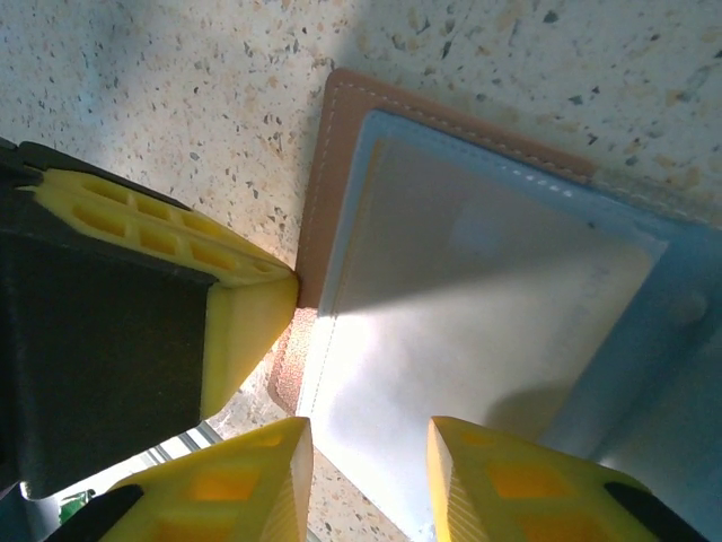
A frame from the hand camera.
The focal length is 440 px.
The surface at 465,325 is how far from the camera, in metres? It's 0.090 m away.
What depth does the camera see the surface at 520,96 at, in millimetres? Its depth is about 80 mm.
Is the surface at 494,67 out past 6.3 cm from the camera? Yes
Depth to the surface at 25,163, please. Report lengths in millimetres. The camera is 93 mm from the surface at 25,163.
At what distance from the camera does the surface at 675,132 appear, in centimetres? Maybe 6.8 cm.
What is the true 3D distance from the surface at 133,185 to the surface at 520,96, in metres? About 0.095 m.
